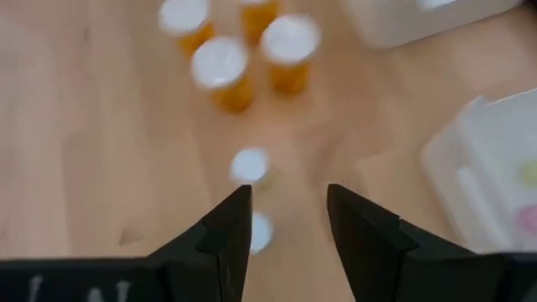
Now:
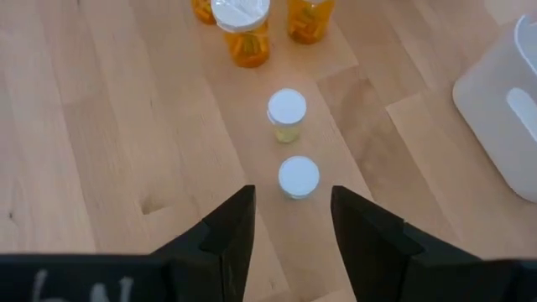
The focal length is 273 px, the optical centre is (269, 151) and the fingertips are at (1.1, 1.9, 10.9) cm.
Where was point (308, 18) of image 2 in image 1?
[284, 76]
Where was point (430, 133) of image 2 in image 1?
[395, 194]
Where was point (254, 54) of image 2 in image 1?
[236, 103]
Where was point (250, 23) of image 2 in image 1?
[228, 82]
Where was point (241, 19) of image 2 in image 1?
[220, 77]
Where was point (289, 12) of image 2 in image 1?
[268, 68]
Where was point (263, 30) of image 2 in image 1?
[242, 85]
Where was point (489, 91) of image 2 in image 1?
[446, 163]
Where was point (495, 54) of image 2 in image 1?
[449, 133]
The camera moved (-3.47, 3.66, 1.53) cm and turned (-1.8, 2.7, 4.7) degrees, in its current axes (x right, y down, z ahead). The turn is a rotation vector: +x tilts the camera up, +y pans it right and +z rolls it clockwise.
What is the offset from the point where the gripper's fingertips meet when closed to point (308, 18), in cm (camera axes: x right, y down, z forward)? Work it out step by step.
Match in image 1: (284, 76)
Lens distortion: small
Corrected for the turn = (284, 76) rotated by (1.8, -2.7, -4.7) degrees = (265, 66)
Parallax in y = 66 - 18 = 48 px
Pixels from centre = 66 - 151 = -85 px
Depth = (focal length × move down - pixels from centre × move ahead) / parallax = (273 × 3.66 - (-85) × 1.53) / 48 = (999.18 - (-130.05)) / 48 = 1129.23 / 48 = 23.5 cm
Right of the camera = (x - centre x) × depth / focal length = (308 - 269) × 23.5 / 273 = 3.4 cm
Down from the camera = (y - centre y) × depth / focal length = (18 - 151) × 23.5 / 273 = -11.4 cm
Offset = (right, down, depth) - fingertips = (3.4, -11.4, 23.5) - (1.1, 1.9, 10.9) = (2.3, -13.3, 12.6) cm
Would closing now pinch that exact spot? no
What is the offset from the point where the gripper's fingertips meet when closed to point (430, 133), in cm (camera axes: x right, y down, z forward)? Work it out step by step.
Match in image 1: (395, 194)
Lens distortion: small
Corrected for the turn = (395, 194) rotated by (1.8, -2.7, -4.7) degrees = (382, 175)
Parallax in x = 382 - 430 = -48 px
Pixels from centre = 382 - 269 = 113 px
Depth = (focal length × move right - pixels from centre × move ahead) / parallax = (273 × (-3.47) - 113 × 1.53) / (-48) = (-947.31 - 172.89) / (-48) = -1120.2 / (-48) = 23.3 cm
Right of the camera = (x - centre x) × depth / focal length = (430 - 269) × 23.3 / 273 = 13.7 cm
Down from the camera = (y - centre y) × depth / focal length = (133 - 151) × 23.3 / 273 = -1.5 cm
Offset = (right, down, depth) - fingertips = (13.7, -1.5, 23.3) - (1.1, 1.9, 10.9) = (12.6, -3.4, 12.4) cm
Would closing now pinch that exact spot? no
